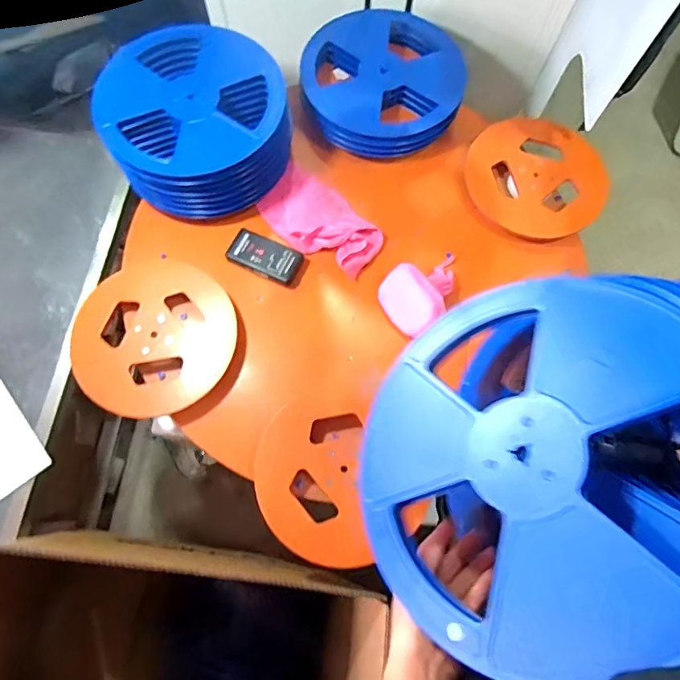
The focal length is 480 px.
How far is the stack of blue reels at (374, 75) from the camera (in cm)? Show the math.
Edge pixels: (299, 80), (467, 80)
Real span ≈ 33.7 cm
Span in the image = 467 − 299 = 168 px
Distance = focal length × real span ÷ span in the image = 480 × 33.7 ÷ 168 = 96.3 cm
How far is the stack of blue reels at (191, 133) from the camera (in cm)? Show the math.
Edge pixels: (92, 122), (290, 122)
Real span ≈ 36.6 cm
Span in the image = 290 − 92 = 198 px
Distance = focal length × real span ÷ span in the image = 480 × 36.6 ÷ 198 = 88.7 cm
